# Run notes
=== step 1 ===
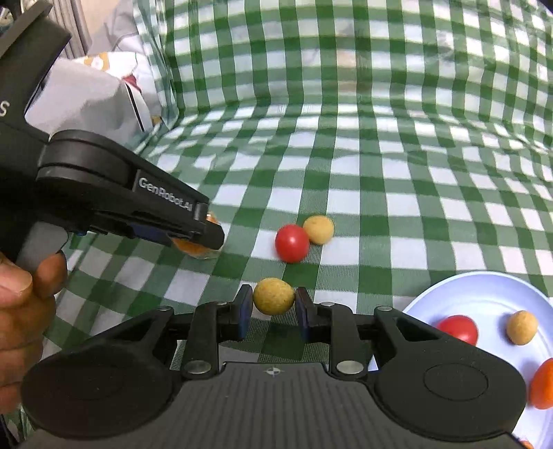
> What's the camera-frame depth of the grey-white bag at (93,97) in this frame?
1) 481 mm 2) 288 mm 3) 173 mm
2
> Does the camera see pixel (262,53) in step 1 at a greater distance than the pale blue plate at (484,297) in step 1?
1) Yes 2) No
1
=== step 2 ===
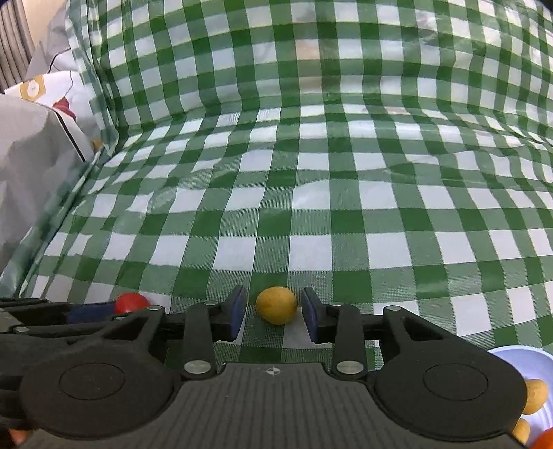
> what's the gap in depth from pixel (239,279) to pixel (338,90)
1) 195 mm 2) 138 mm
2
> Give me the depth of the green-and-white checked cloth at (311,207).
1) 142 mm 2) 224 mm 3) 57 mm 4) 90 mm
2
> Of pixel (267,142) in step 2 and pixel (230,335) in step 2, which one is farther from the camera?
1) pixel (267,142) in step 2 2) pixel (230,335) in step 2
1
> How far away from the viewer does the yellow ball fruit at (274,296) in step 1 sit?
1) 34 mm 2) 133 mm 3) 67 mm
2
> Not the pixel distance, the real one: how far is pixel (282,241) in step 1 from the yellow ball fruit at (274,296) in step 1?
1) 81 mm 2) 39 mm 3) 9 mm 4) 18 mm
1
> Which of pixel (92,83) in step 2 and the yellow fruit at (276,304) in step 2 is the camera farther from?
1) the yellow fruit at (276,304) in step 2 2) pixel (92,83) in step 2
2
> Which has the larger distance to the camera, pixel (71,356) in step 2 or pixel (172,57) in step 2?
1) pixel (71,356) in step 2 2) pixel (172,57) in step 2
2
